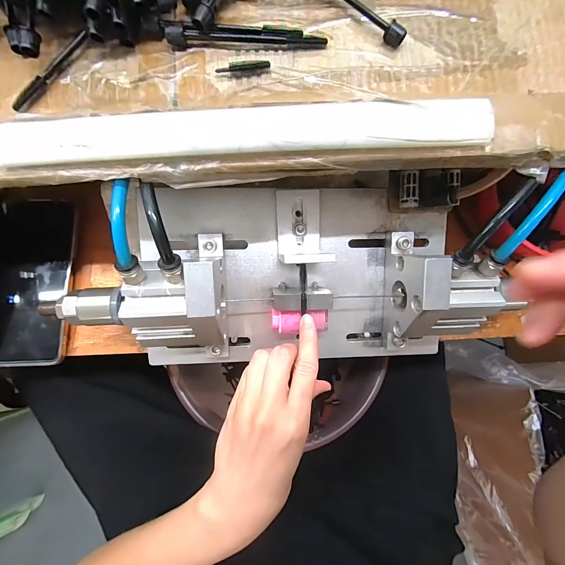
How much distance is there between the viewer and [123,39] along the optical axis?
7.14 inches

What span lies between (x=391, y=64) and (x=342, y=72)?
3.2cm

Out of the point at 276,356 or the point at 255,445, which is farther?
the point at 276,356

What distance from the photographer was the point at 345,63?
0.618 ft

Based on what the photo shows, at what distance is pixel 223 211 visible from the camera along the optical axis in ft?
0.83

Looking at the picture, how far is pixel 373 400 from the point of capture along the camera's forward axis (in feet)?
1.46

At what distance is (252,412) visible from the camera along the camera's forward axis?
20.3cm

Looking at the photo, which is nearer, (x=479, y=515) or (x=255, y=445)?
(x=255, y=445)

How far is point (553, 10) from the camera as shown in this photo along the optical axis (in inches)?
7.77

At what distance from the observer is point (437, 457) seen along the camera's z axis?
41.8cm

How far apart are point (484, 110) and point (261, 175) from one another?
0.456 ft

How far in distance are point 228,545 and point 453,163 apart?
29.5 cm

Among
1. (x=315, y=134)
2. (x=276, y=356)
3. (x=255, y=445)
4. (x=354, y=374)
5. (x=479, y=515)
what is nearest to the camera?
(x=315, y=134)

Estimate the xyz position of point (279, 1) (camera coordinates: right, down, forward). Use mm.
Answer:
(-2, -188, 195)

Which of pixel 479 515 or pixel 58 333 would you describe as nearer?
pixel 58 333

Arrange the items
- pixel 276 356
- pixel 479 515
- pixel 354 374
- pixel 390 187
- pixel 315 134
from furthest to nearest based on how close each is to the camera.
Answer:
pixel 479 515, pixel 354 374, pixel 390 187, pixel 276 356, pixel 315 134

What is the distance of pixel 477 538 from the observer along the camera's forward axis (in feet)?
2.22

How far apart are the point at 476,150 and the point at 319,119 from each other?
99 millimetres

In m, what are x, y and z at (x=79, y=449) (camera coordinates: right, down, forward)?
(-0.239, 0.197, 0.343)

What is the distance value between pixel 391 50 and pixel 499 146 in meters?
0.09

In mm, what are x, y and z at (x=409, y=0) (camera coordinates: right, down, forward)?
(85, -188, 194)

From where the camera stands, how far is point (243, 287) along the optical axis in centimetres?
26.5

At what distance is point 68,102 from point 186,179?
8.7 cm
